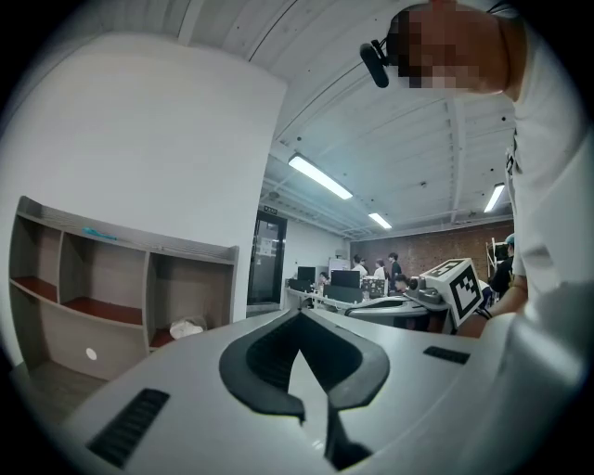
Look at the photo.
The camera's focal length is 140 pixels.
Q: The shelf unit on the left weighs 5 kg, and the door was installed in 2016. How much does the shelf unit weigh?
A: 5 kg
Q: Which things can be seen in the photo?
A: A shelf unit, a white wall, ceiling lights, a dark door, monitors, several people, a black-and-white patterned marker block and the gripper.
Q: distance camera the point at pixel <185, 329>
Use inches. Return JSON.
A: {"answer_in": 12.1}
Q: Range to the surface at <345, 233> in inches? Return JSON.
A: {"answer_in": 194.4}
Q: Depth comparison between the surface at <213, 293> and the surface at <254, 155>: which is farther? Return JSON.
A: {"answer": "surface at <254, 155>"}
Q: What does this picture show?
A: A fisheye view from a gripper camera shows an office-like room with a shelf unit on the left, a person with a blurred face close by on the right, and people near monitors in the background.
